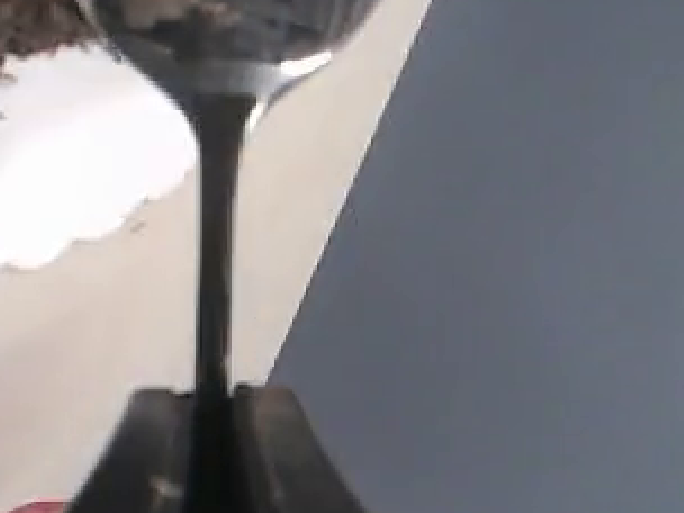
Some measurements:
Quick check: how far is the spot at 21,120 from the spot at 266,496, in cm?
About 7.7 cm apart.

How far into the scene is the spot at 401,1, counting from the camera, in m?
Maybe 0.465 m.

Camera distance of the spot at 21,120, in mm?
About 148 mm.

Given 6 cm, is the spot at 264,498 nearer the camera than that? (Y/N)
N

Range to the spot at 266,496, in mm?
Close to 93 mm.

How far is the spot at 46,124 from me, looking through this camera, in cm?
About 15.1 cm.

